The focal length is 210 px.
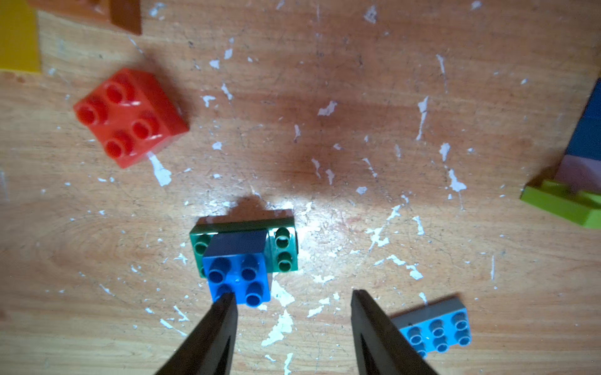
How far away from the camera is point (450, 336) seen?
15.6 centimetres

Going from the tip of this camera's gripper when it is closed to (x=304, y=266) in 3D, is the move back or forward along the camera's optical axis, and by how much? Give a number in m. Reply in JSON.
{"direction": "forward", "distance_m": 0.052}

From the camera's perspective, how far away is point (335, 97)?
11.3cm

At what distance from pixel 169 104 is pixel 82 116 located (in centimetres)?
3.5

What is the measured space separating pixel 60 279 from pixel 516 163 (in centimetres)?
30.8

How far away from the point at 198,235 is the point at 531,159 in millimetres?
205

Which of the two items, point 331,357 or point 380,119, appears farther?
point 331,357

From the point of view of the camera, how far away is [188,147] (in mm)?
120

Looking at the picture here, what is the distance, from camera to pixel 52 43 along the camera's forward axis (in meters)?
0.103

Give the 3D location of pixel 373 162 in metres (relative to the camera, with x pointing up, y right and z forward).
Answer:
(0.011, 0.047, 0.124)

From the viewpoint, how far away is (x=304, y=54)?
0.107 metres

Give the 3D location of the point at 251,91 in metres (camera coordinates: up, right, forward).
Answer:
(0.045, -0.022, 0.112)

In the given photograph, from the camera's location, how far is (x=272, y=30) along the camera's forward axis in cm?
10.3

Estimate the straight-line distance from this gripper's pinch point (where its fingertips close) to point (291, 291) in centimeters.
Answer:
6.3

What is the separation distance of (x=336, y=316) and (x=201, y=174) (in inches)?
5.45

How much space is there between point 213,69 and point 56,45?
77mm

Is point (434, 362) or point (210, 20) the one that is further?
point (434, 362)

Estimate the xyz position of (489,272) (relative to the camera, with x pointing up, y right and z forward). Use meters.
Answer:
(-0.061, 0.141, 0.151)

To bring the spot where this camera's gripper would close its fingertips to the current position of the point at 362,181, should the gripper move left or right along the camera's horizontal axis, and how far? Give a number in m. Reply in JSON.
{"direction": "right", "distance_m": 0.041}

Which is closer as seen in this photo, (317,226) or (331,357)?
(317,226)

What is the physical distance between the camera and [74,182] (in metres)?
0.126

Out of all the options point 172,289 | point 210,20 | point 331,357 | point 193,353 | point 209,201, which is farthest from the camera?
point 331,357

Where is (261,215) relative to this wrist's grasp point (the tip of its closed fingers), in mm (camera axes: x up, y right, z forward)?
(31, -21, 39)

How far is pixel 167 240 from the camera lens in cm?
13.9

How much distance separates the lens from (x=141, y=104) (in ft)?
0.309

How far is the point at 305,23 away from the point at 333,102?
0.122ft

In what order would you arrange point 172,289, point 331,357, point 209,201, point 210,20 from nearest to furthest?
point 210,20 < point 209,201 < point 172,289 < point 331,357
